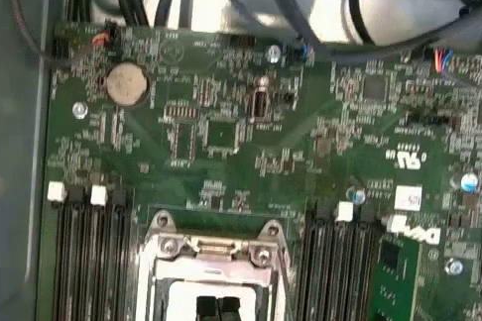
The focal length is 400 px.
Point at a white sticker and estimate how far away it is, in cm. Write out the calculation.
Pixel: (408, 195)
Edges: (395, 197), (420, 199)
Apparent size = sqrt((420 - 395)**2 + (199 - 197)**2) = 25 px
Actual size ~ 1.3 cm
Depth = focal length * actual size / apparent size = 400 * 1.3 / 25 = 20.8 cm
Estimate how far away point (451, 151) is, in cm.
19.5
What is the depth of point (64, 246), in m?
0.200
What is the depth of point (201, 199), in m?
0.199
